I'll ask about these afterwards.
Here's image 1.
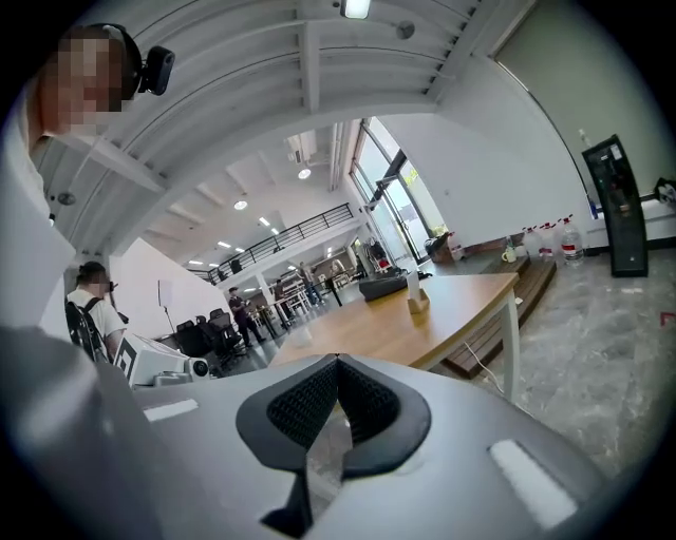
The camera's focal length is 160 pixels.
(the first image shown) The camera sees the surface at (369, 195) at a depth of 576 cm.
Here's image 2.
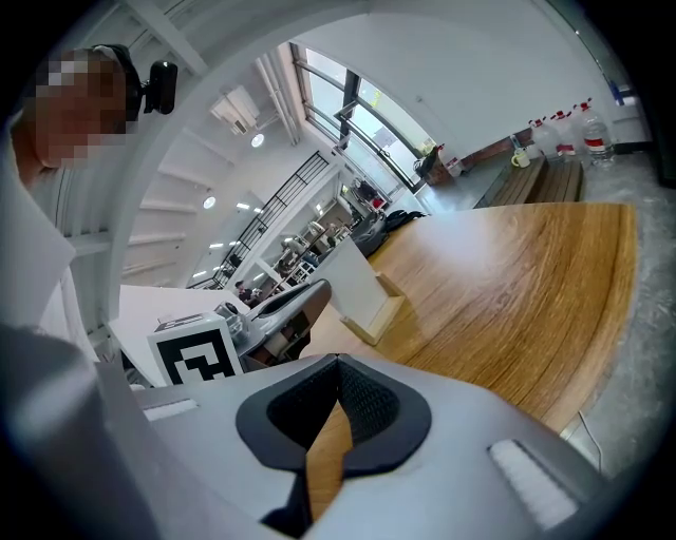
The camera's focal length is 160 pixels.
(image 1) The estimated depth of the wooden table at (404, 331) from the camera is 47 cm.
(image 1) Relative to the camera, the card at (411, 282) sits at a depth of 54 cm.
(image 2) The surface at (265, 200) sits 582 cm from the camera.
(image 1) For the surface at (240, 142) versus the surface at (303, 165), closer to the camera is the surface at (240, 142).
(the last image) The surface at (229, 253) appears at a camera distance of 609 cm.
